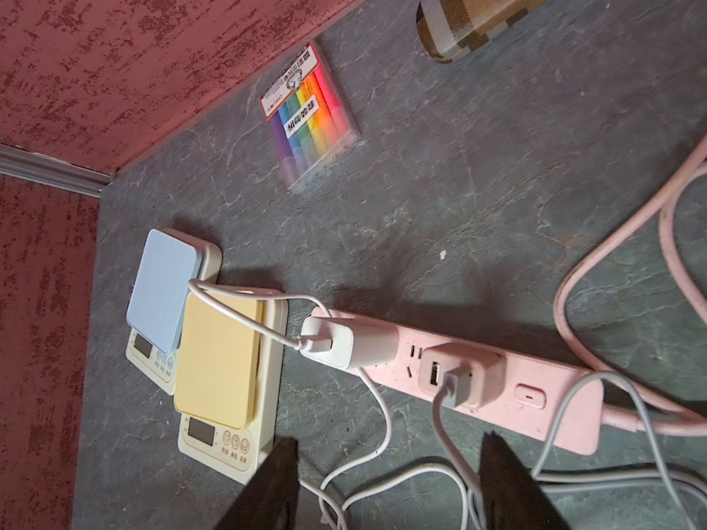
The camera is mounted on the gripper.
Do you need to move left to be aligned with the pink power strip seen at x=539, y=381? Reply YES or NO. NO
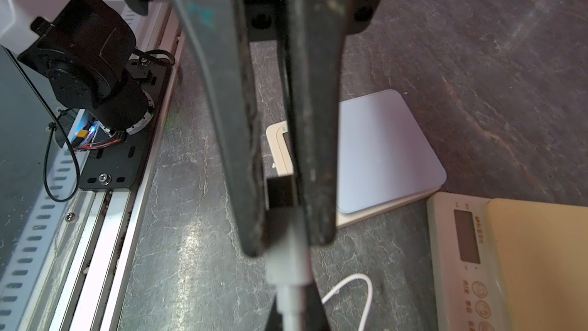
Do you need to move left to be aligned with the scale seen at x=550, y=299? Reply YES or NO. NO
